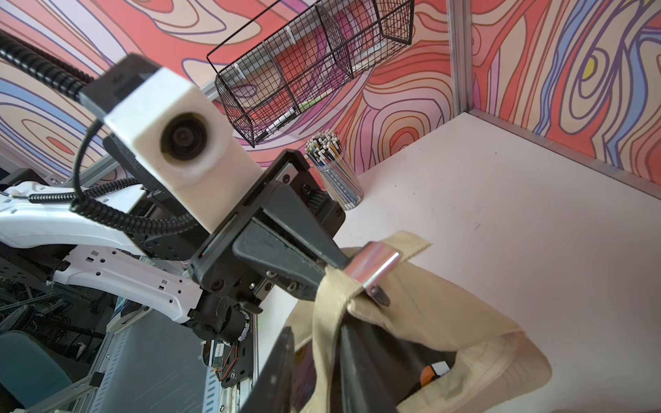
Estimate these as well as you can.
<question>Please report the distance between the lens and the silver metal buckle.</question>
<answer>9.9 cm.</answer>
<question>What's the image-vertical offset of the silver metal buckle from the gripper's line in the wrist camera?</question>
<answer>Up by 2.2 cm.</answer>
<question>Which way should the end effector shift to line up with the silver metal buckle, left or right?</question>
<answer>Right.</answer>
